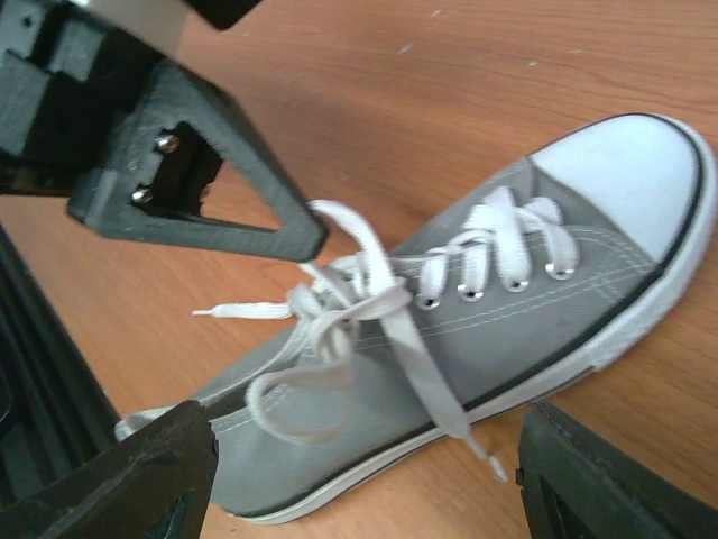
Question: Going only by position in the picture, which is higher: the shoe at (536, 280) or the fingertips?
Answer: The shoe at (536, 280).

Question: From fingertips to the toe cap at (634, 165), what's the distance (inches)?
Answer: 5.8 in.

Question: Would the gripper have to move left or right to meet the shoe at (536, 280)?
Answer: Right.

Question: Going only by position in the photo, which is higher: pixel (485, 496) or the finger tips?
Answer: The finger tips.

